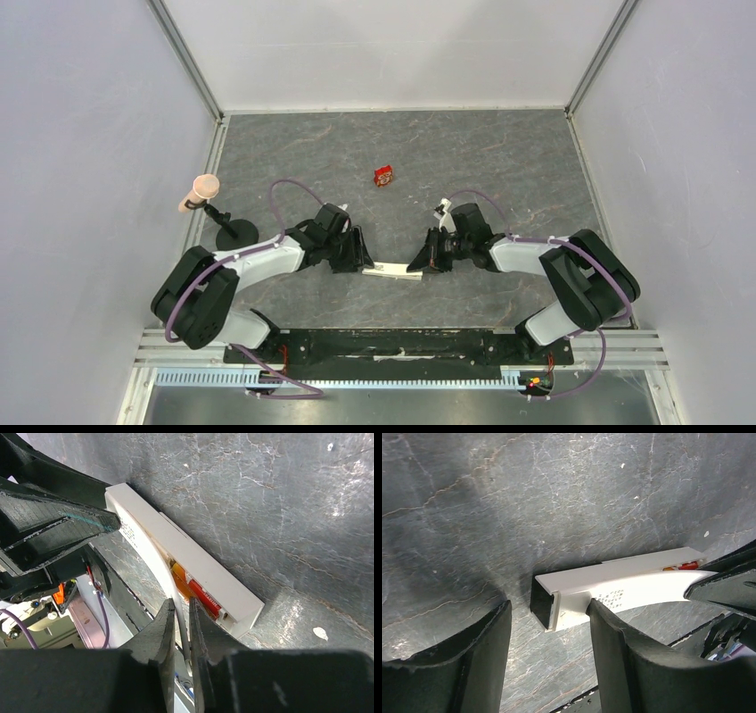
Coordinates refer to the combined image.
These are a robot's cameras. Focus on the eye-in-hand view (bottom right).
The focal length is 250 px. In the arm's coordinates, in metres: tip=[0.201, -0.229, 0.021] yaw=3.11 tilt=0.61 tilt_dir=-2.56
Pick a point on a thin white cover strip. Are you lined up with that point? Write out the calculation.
Thin white cover strip: pixel (635, 590)
Spot straight below the gripper: (549, 606)
Gap right in the image ≈ 0.056 m
Gap up in the image ≈ 0.000 m
Image right, in the arm's axes = (cos(yaw), sin(yaw)) = (cos(3.11), sin(3.11)) = (-1.000, 0.032)
Image up, in the arm's axes = (-sin(yaw), cos(yaw)) = (-0.032, -1.000)
Move = gap right × image right + gap up × image up = 0.056 × (-1.000, 0.032) + 0.000 × (-0.032, -1.000) = (-0.056, 0.002) m
New position = tip + move = (0.201, -0.229) + (-0.056, 0.002) = (0.145, -0.227) m
Length of the move = √((-0.056)² + 0.002²) = 0.056 m
Lined up (within 0.02 m)? 0.056 ≥ 0.02, so no
